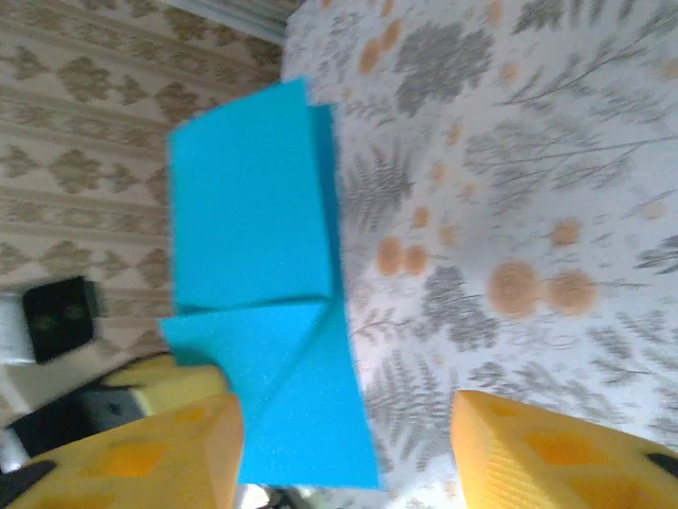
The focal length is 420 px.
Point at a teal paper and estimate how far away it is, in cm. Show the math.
Position in the image: (257, 267)
Edges: (231, 103), (280, 485)
Size in the image = √((280 - 231)² + (485 - 103)²) = 385 px
Real size ≈ 18.9 cm
Distance = focal length · real size / size in the image = 420 · 18.9 / 385 = 20.6 cm
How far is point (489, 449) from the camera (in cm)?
7.1
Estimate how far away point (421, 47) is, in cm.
40.0
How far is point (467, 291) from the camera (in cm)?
32.8
